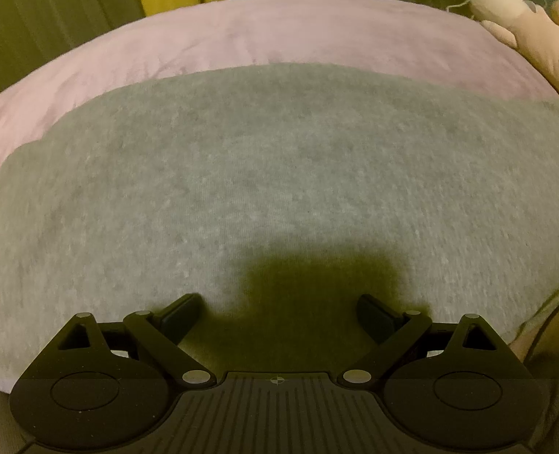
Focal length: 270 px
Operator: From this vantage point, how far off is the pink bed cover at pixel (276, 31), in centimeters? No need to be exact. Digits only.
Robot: 30
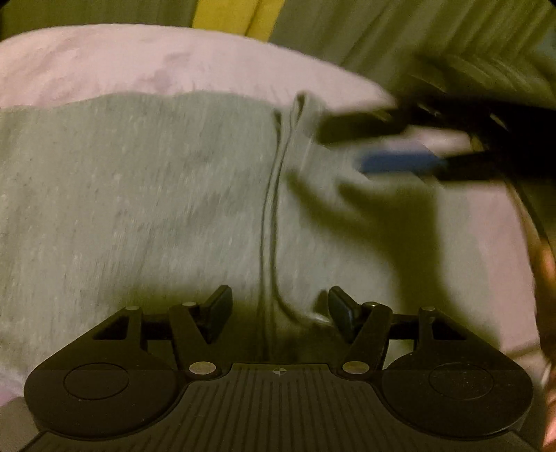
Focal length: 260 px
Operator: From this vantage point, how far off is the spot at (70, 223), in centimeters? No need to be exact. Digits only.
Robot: 16
